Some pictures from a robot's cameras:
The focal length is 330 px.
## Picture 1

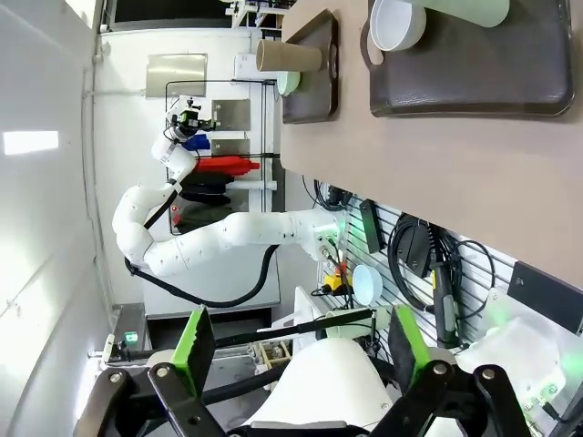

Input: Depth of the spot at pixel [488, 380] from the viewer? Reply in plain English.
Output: Relative to the camera, the spot at pixel [488, 380] sits at a depth of 0.084 m.
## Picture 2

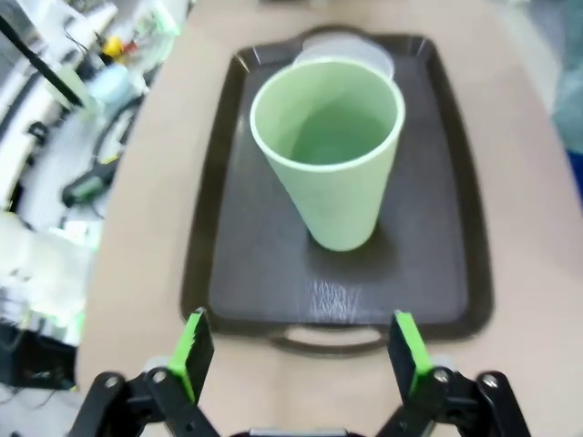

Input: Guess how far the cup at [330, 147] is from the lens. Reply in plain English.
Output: Relative to the camera, the cup at [330, 147] sits at a depth of 0.264 m.
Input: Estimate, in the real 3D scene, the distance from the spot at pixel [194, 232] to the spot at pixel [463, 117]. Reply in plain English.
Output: The segment joining the spot at pixel [194, 232] and the spot at pixel [463, 117] has a length of 0.333 m.
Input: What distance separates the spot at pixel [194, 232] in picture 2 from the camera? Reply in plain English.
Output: The range from the camera to the spot at pixel [194, 232] in picture 2 is 0.323 m.
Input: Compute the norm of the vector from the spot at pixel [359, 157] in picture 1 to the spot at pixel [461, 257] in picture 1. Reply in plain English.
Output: The real-world distance between the spot at pixel [359, 157] in picture 1 and the spot at pixel [461, 257] in picture 1 is approximately 0.294 m.
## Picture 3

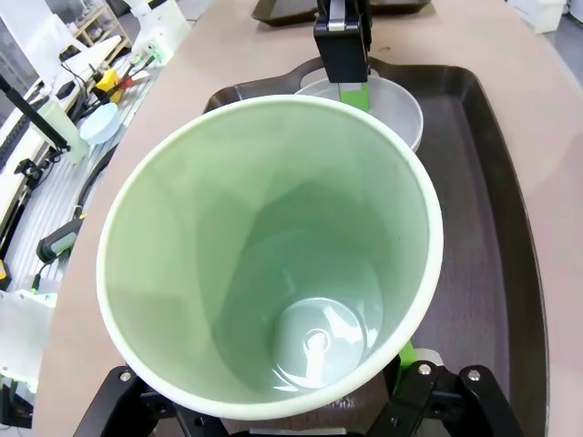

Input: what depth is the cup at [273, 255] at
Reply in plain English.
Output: From the viewpoint of this photo, the cup at [273, 255] is 0.159 m away.
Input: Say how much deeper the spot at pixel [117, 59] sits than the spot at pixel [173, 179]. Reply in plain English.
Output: The depth of the spot at pixel [117, 59] exceeds that of the spot at pixel [173, 179] by 2.619 m.
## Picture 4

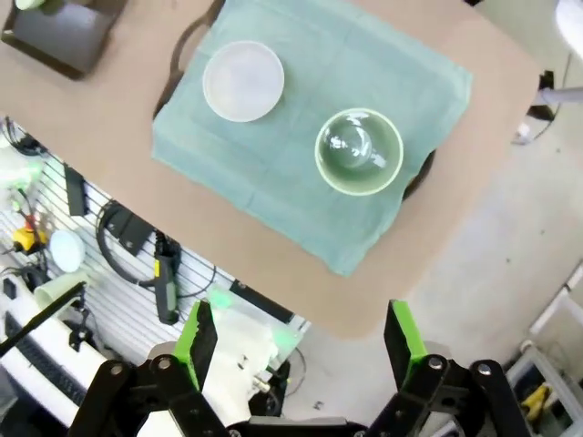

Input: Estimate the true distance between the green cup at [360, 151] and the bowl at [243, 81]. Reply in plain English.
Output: A straight line from the green cup at [360, 151] to the bowl at [243, 81] would be 0.197 m long.
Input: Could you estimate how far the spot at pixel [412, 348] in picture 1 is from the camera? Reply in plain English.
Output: Measured from the camera, the spot at pixel [412, 348] in picture 1 is 0.105 m away.
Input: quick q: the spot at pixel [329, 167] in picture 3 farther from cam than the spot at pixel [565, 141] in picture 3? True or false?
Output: False.
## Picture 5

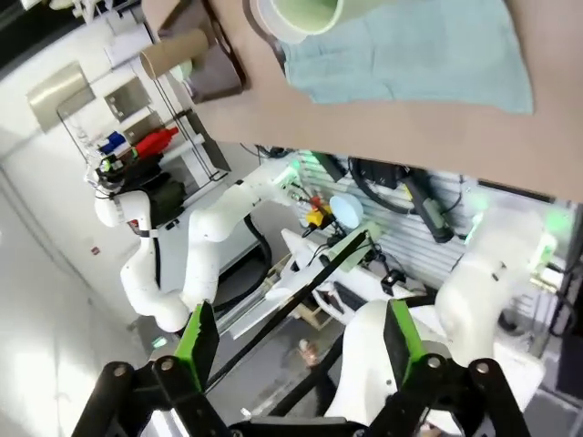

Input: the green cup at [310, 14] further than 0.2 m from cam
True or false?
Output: True.
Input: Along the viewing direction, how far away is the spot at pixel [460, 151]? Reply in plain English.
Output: The photo places the spot at pixel [460, 151] at a depth of 0.394 m.
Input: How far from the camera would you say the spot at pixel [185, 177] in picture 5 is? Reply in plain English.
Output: The distance between the lens and the spot at pixel [185, 177] in picture 5 is 4.325 m.
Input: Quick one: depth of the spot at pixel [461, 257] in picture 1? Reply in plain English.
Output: The camera's distance to the spot at pixel [461, 257] in picture 1 comes out to 0.598 m.
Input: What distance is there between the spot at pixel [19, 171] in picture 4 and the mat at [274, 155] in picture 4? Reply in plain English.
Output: Between the spot at pixel [19, 171] in picture 4 and the mat at [274, 155] in picture 4, the distance is 0.744 m.
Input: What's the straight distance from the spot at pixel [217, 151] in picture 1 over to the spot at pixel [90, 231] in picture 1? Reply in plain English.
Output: Measured point to point, the spot at pixel [217, 151] in picture 1 and the spot at pixel [90, 231] in picture 1 are 1.954 m apart.
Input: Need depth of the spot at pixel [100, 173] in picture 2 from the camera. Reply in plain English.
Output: The camera is separated from the spot at pixel [100, 173] in picture 2 by 0.570 m.
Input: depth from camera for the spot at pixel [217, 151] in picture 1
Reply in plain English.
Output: From the lens, the spot at pixel [217, 151] in picture 1 is about 4.225 m away.
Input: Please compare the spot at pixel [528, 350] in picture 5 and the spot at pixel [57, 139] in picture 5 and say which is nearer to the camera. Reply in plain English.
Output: Out of the spot at pixel [528, 350] in picture 5 and the spot at pixel [57, 139] in picture 5, closest to the camera is the spot at pixel [528, 350] in picture 5.
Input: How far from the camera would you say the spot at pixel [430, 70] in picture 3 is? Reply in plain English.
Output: From the lens, the spot at pixel [430, 70] in picture 3 is about 0.294 m away.
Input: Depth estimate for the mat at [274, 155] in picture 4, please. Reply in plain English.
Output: The mat at [274, 155] in picture 4 is at a depth of 0.483 m.
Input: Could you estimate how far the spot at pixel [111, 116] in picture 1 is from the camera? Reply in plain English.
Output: The distance between the lens and the spot at pixel [111, 116] in picture 1 is 3.542 m.
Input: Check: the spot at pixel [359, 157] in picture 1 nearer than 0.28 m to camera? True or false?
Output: False.
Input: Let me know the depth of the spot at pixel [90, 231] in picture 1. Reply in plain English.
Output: The depth of the spot at pixel [90, 231] in picture 1 is 3.555 m.
